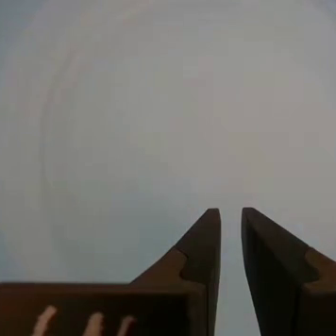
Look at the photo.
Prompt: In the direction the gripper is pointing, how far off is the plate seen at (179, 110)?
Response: For the fingertips to be even with the plate seen at (179, 110), the arm must advance 7.0 cm.

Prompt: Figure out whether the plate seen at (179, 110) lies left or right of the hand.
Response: To center on the plate seen at (179, 110), the arm must translate left.

